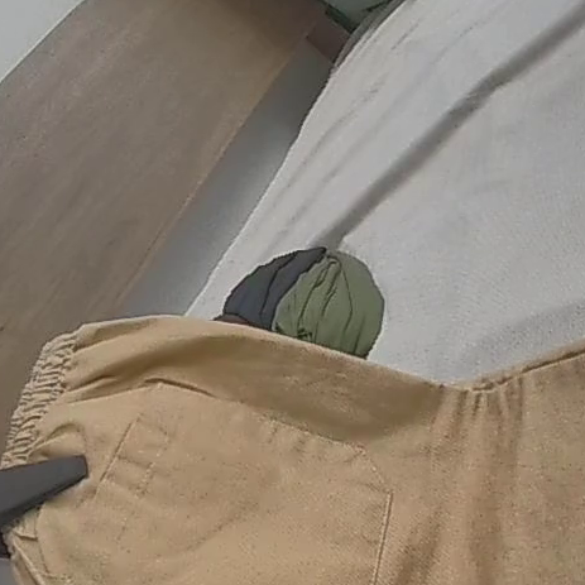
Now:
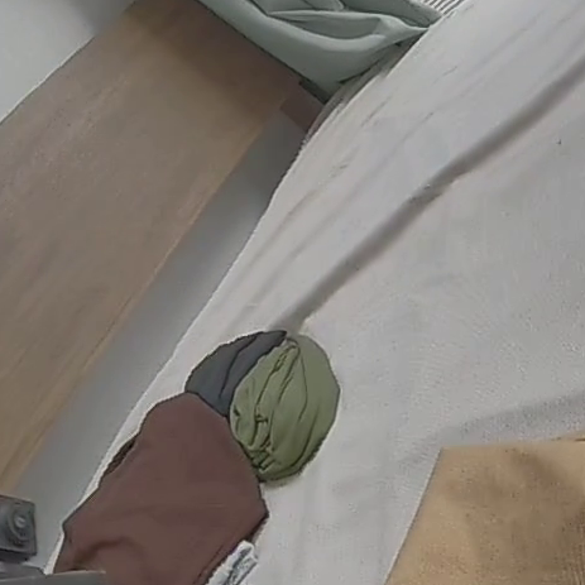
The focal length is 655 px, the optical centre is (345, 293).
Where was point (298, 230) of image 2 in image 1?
[332, 154]
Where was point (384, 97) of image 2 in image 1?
[415, 20]
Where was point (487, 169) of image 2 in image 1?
[529, 78]
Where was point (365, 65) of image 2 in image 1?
out of view
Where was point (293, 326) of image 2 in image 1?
[333, 243]
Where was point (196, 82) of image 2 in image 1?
[221, 13]
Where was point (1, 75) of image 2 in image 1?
[23, 11]
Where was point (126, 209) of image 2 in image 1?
[155, 141]
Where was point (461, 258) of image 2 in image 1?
[507, 164]
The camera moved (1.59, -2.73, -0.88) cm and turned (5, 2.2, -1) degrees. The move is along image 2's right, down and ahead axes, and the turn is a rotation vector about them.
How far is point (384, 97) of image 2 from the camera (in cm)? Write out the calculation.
In image 1: (415, 20)
Lens distortion: too large to triangulate
Depth ≈ 112.1 cm
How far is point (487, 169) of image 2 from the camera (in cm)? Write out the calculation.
In image 1: (529, 78)
Lens distortion: too large to triangulate
Depth ≈ 60.2 cm
